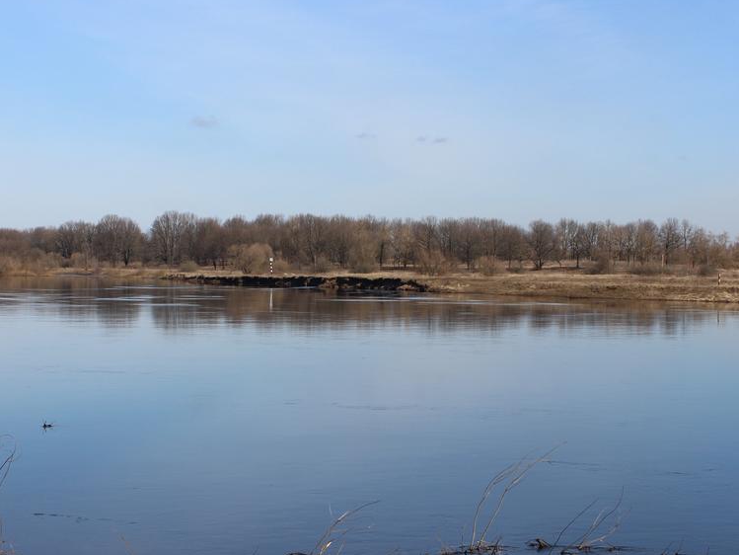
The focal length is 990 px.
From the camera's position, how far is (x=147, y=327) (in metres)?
31.7

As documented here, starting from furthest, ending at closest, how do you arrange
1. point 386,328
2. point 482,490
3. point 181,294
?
point 181,294 → point 386,328 → point 482,490

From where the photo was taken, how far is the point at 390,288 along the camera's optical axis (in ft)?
216

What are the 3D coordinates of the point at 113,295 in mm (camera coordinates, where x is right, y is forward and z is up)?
(-13862, 52903, -988)

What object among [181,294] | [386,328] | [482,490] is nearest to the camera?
[482,490]

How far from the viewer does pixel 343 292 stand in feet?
204

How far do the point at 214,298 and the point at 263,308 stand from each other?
920 cm

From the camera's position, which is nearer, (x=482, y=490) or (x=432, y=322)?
(x=482, y=490)

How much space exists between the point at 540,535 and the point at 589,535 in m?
0.47

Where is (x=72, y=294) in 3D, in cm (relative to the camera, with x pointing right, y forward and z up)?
(-1619, 5306, -94)

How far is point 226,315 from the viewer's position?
38374 mm

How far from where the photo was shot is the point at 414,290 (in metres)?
63.4

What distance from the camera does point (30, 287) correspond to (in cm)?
6136

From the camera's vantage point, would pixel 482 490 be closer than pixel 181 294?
Yes

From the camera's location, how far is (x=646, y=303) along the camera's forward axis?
4973cm

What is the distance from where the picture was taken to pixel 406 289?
64.3 meters

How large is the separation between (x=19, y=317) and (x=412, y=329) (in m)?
14.2

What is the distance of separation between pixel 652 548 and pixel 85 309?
34133 mm

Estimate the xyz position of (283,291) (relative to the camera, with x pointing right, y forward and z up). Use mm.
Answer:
(-5555, 63486, -932)

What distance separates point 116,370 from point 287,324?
13.7m

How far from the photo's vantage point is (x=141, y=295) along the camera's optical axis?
5357 cm

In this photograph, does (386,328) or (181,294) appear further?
(181,294)

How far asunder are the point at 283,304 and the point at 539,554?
127 ft
